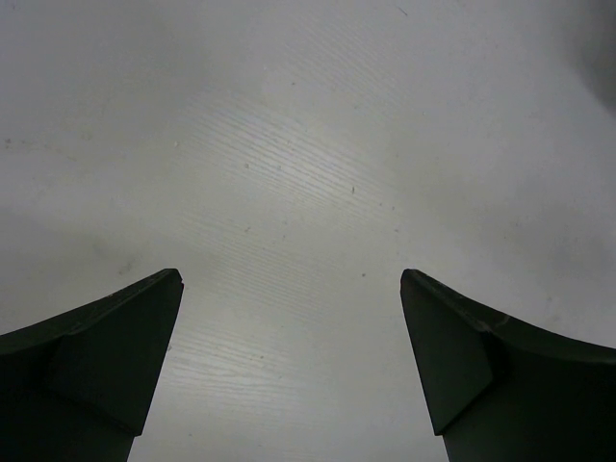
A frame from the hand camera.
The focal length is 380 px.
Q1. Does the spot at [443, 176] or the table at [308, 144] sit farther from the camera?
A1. The spot at [443, 176], by depth.

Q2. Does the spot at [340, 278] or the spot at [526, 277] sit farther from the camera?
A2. The spot at [526, 277], by depth.

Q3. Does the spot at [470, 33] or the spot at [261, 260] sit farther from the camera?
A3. The spot at [470, 33], by depth.

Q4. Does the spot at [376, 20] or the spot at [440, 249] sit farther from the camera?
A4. The spot at [440, 249], by depth.

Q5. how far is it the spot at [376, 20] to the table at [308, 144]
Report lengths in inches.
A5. Just about 4 in.

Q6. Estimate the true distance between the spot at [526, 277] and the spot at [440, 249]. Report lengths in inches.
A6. Roughly 5 in.

